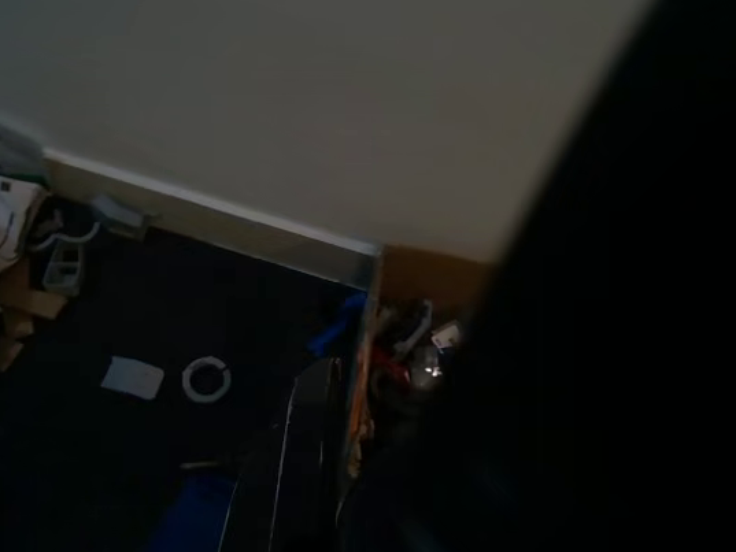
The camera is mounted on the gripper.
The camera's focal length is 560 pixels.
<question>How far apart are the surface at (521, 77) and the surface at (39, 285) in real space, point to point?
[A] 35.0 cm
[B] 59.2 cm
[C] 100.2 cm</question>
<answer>[B]</answer>
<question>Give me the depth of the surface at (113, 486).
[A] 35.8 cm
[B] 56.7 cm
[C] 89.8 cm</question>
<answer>[B]</answer>
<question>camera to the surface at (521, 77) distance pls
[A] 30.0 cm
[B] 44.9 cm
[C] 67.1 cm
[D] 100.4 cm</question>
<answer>[B]</answer>
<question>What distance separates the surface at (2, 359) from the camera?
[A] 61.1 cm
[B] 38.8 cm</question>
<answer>[A]</answer>
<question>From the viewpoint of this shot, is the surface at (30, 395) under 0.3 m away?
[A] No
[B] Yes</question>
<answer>[A]</answer>
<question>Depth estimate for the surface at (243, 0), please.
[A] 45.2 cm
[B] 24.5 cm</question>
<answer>[A]</answer>
